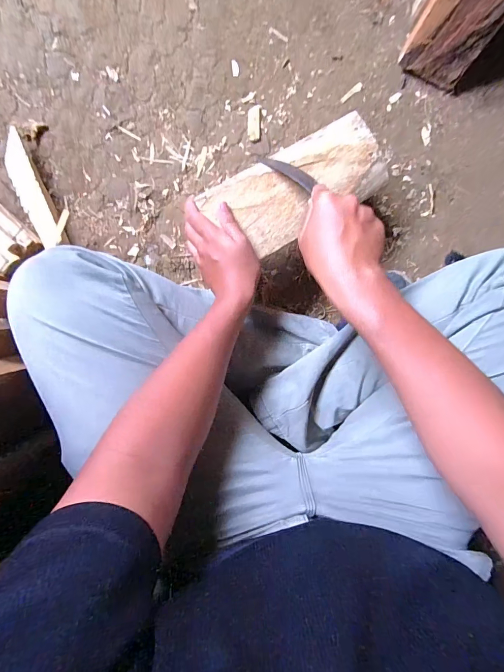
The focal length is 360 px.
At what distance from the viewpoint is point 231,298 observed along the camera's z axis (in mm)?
441

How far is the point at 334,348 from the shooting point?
475mm

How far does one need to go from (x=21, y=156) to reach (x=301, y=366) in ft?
1.71

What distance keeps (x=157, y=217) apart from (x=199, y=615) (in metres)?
0.54

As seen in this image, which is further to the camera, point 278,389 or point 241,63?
point 241,63

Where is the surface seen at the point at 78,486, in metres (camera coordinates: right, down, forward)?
(-0.130, 0.112, 0.269)

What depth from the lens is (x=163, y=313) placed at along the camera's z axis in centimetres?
43.8

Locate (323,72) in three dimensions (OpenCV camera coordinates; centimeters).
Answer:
(12.5, -45.9, 62.7)

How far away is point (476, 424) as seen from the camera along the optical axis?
28.8 centimetres

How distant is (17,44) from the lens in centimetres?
55.1

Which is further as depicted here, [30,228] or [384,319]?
[30,228]

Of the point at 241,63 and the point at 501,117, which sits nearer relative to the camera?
the point at 241,63

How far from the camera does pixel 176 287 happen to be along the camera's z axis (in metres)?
0.46

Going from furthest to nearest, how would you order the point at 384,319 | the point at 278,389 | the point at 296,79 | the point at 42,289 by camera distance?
the point at 296,79 → the point at 278,389 → the point at 42,289 → the point at 384,319

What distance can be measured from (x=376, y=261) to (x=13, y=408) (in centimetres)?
41.8

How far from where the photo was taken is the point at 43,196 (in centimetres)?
55.2

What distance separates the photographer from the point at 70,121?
57.3 centimetres

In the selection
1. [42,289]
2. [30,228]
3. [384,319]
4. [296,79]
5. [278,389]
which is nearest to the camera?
[384,319]

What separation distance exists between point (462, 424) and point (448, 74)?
0.65 m

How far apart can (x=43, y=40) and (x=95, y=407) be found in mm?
583

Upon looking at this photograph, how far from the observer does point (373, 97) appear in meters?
0.64

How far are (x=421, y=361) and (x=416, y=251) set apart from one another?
0.42 metres

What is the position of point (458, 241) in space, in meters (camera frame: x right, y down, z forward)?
(0.380, -0.174, 0.660)
